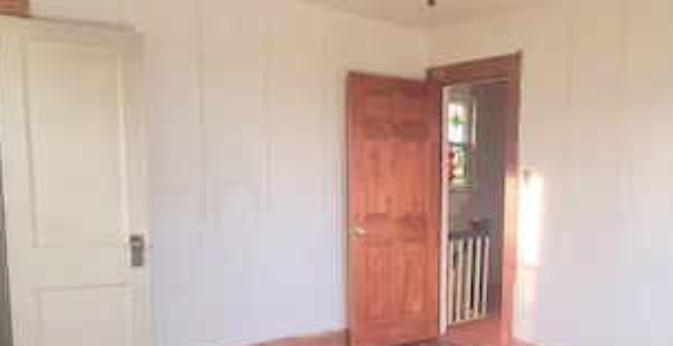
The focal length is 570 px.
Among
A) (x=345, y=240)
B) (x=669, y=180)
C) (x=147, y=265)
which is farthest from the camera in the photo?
(x=345, y=240)

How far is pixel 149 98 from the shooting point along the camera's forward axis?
12.6 feet

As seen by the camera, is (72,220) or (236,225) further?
(236,225)

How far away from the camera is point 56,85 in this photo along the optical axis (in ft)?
11.3

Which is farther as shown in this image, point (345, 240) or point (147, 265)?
point (345, 240)

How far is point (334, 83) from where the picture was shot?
14.5 feet

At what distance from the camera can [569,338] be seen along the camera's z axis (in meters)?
3.57

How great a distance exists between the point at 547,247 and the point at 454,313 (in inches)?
66.5

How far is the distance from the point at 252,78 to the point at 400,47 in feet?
4.21

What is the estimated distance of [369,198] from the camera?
443 cm

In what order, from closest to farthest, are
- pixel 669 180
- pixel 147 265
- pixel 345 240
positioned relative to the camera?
pixel 669 180 < pixel 147 265 < pixel 345 240

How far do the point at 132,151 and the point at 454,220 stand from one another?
3834 millimetres

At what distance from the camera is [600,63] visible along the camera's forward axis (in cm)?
336

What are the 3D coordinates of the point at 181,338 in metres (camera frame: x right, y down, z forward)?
(-0.92, 1.05, 3.93)

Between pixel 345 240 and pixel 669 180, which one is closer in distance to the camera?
pixel 669 180

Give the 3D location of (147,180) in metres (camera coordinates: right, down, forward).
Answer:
(-1.04, 0.05, 3.69)

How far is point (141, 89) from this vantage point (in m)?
3.55

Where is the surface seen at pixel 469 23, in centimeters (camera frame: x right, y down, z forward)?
(107, -118, 437)

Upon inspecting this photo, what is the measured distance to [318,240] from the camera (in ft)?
14.5

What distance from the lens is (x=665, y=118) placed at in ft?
9.83

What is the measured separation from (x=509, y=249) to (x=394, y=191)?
1.04 meters

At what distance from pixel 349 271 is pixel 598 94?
7.35 ft

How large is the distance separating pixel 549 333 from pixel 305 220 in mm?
1954
